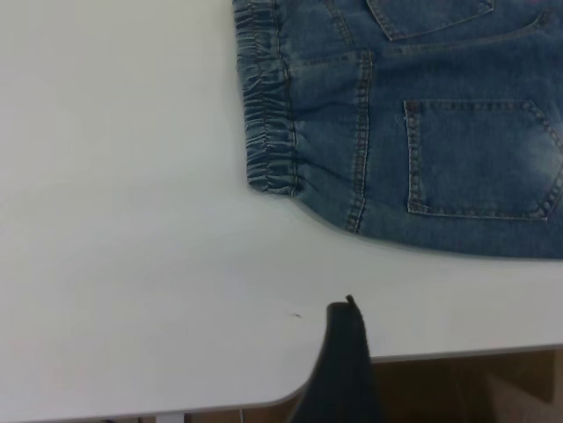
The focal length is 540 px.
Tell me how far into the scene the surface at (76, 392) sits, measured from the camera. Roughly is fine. About 38 centimeters.
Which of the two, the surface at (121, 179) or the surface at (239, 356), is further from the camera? The surface at (121, 179).
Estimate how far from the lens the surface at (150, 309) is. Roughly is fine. About 42 centimeters.
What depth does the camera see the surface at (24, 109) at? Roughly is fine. About 52 centimeters.
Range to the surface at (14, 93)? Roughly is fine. About 52 centimeters.
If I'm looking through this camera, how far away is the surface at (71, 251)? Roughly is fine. About 44 centimeters.
